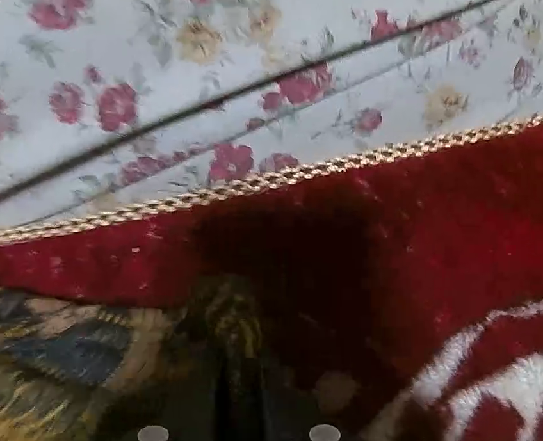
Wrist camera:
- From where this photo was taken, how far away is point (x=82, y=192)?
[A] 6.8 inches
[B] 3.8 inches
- A
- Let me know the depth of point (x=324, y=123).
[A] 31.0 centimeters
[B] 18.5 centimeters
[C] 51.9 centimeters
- B
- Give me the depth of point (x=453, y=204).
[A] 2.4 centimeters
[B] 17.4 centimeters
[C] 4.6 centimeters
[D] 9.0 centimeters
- B
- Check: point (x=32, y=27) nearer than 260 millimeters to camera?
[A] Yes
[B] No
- A
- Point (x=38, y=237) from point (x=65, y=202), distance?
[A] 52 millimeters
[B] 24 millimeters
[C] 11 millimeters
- B
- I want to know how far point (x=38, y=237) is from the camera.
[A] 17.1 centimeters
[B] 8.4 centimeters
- A
